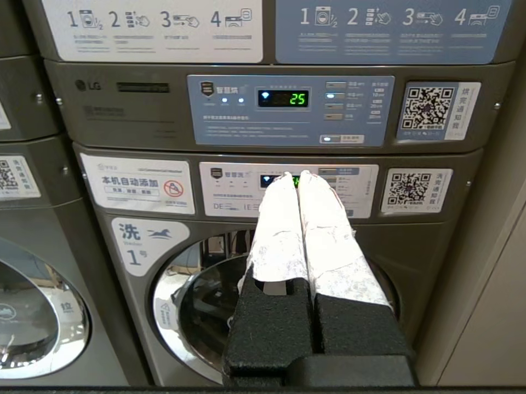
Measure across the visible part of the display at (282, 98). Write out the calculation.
True size ≈ 6.9 cm
Endpoints: (258, 98), (308, 98)
Apparent size = 308 - 258 = 50 px
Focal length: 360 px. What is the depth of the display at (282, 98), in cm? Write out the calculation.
Distance = focal length · true size / apparent size = 360 · 6.9 / 50 = 49.7 cm
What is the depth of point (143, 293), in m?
0.769
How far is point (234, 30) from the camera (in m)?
0.455
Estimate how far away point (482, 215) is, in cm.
64.5
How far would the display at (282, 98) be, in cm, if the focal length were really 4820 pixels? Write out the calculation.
Distance = focal length · true size / apparent size = 4820 · 6.9 / 50 = 665.2 cm
